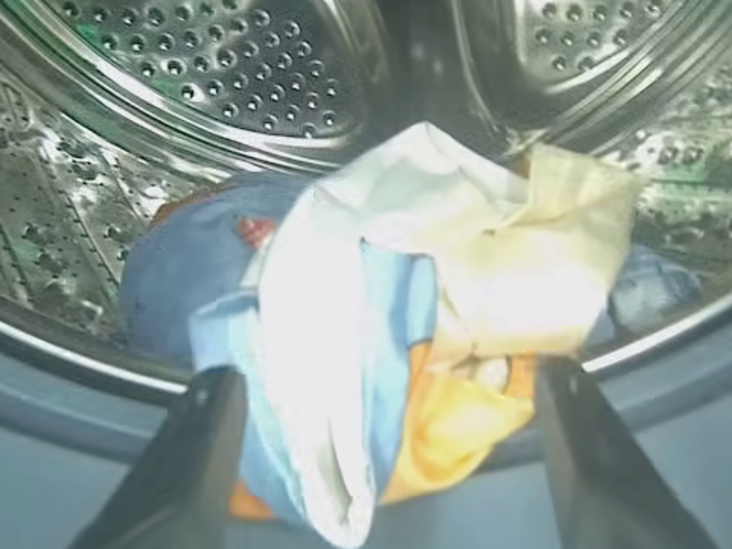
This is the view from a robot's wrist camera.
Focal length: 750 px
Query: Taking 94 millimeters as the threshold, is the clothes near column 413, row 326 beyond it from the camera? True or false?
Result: True.
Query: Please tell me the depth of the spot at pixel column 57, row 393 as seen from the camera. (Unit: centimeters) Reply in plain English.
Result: Measured from the camera, the spot at pixel column 57, row 393 is 20.0 centimeters away.
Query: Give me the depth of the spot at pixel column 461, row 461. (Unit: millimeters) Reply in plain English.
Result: The spot at pixel column 461, row 461 is at a depth of 183 millimeters.
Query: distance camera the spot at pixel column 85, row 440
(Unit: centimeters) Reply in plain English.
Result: Relative to the camera, the spot at pixel column 85, row 440 sits at a depth of 19.5 centimeters.
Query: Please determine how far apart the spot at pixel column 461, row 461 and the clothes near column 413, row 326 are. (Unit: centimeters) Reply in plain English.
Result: A string stretched from the spot at pixel column 461, row 461 to the clothes near column 413, row 326 would measure 3.9 centimeters.
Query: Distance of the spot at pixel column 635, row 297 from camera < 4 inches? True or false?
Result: False.
